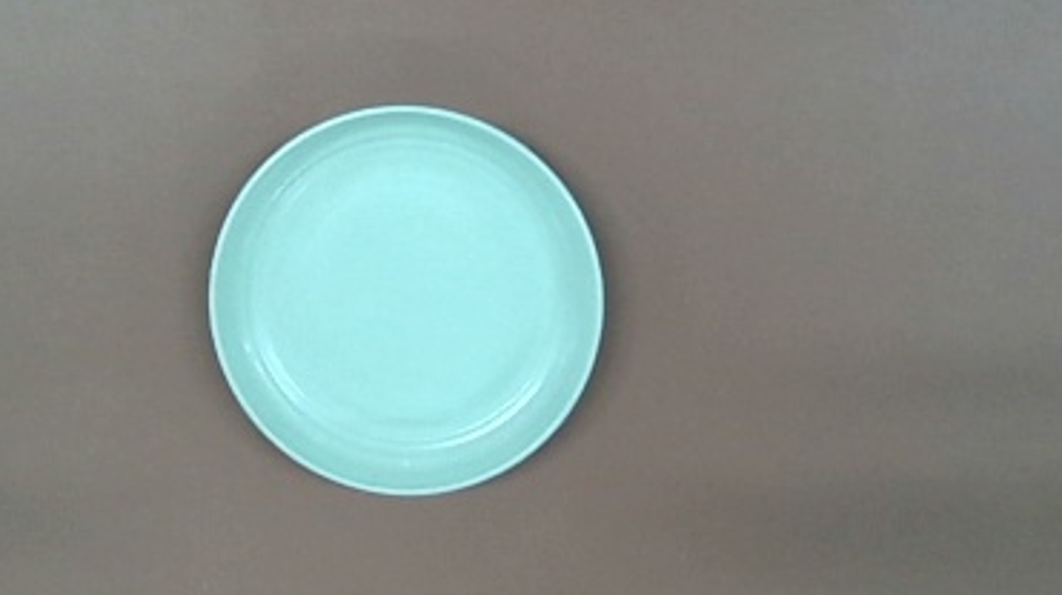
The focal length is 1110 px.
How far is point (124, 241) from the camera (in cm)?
58.2
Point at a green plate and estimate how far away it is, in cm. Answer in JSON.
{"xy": [407, 304], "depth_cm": 57.4}
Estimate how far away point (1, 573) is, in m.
0.614
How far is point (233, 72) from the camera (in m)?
0.565
